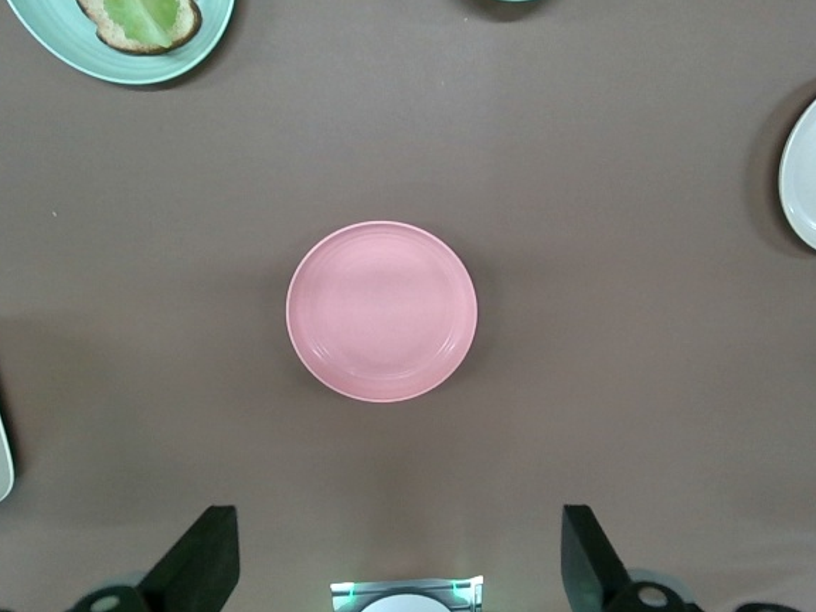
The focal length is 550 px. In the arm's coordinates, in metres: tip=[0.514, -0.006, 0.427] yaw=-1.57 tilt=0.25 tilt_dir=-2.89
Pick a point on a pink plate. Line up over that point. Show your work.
Pink plate: at (380, 295)
Where the gripper would land: (399, 238)
Offset right in the picture ≈ -0.023 m
Offset up in the picture ≈ -0.061 m
Picture right, in the arm's axes = (cos(yaw), sin(yaw)) = (cos(-1.57), sin(-1.57)) = (0.001, -1.000)
Picture up, in the arm's axes = (-sin(yaw), cos(yaw)) = (1.000, 0.001)
Move = offset right × picture right + offset up × picture up = -0.023 × (0.001, -1.000) + (-0.061) × (1.000, 0.001) = (-0.061, 0.023) m
Goal = tip + move = (0.514, -0.006) + (-0.061, 0.023) = (0.453, 0.017) m
Distance to move = √((-0.061)² + 0.023²) = 0.065 m
Lined up before moving (within 0.02 m)? 0.065 ≥ 0.02, so no
